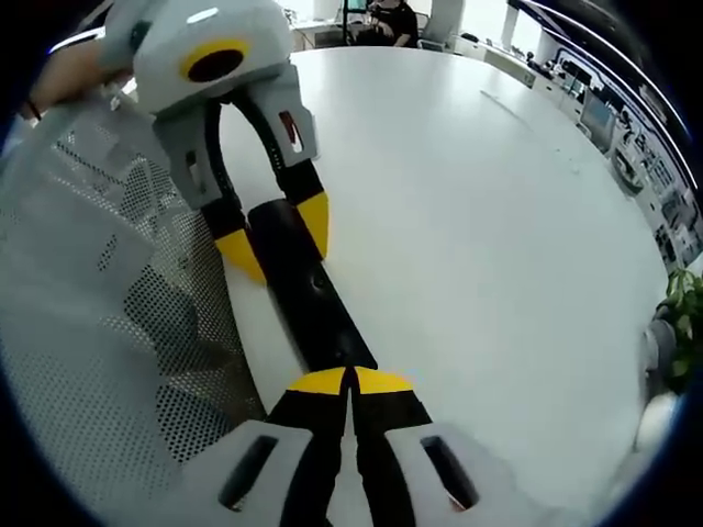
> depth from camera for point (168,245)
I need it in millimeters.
about 152 mm
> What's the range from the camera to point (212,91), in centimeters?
about 8 cm
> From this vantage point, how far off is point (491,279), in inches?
about 7 in
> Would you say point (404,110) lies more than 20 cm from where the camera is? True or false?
true
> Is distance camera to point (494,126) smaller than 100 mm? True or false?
false
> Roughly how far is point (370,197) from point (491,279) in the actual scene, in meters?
about 0.13 m
